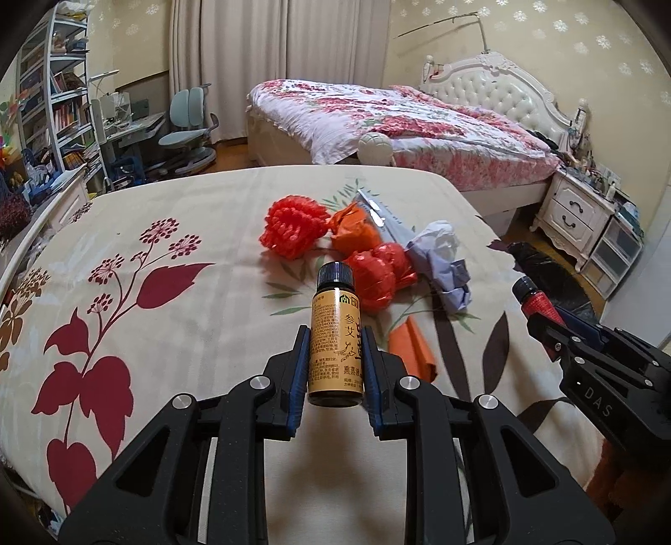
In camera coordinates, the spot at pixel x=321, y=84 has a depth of 1.731 meters.
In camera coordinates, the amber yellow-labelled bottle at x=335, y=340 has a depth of 0.103 meters.
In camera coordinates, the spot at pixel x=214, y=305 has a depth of 0.193 meters.
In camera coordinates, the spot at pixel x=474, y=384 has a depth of 0.156 meters.
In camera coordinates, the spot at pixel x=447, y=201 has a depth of 0.355 meters.
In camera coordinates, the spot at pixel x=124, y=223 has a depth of 0.279 meters.
